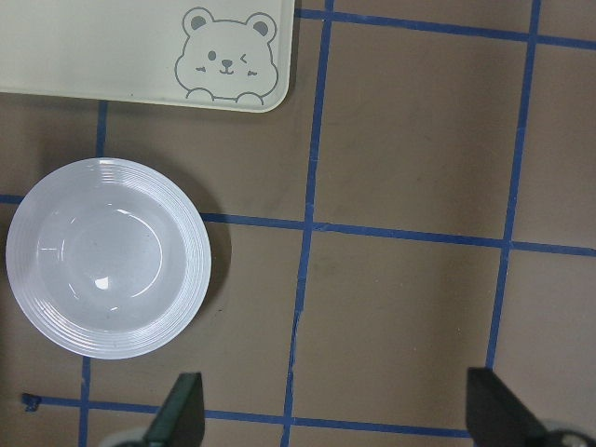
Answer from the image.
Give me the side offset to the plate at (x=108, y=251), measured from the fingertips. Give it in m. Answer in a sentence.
It's 0.235 m left.
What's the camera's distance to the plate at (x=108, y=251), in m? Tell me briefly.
0.502 m, roughly.
